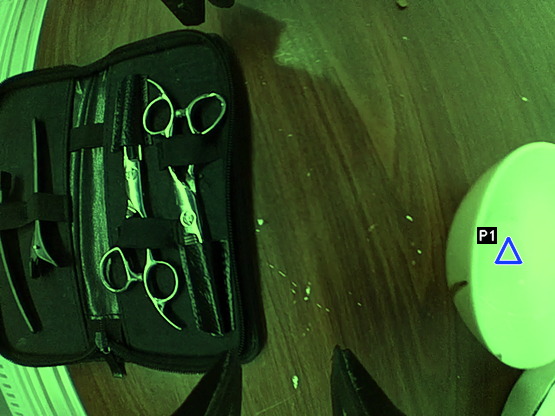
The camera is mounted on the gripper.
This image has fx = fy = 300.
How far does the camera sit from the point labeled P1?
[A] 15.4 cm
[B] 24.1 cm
A
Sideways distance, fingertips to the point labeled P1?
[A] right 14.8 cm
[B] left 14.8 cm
A
